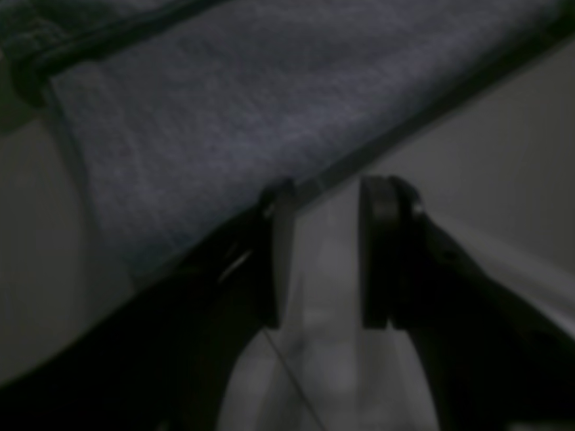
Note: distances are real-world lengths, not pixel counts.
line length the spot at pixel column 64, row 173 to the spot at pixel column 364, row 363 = 14.5 centimetres
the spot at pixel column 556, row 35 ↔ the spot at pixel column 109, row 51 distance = 19.4 centimetres
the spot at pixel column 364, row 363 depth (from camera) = 13.2 centimetres
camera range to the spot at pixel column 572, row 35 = 13.8 centimetres
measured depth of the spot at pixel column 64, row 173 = 16.3 centimetres
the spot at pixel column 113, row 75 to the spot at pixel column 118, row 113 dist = 1.8 centimetres
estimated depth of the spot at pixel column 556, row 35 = 14.0 centimetres
